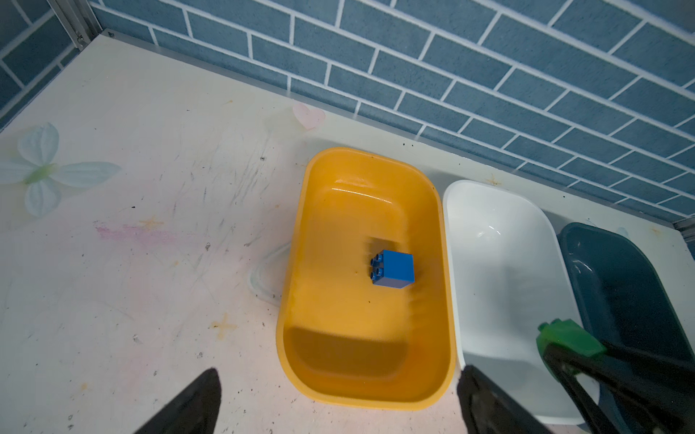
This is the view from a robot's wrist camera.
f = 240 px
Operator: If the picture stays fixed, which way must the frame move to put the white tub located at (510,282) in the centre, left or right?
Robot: right
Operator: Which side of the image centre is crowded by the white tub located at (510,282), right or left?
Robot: right
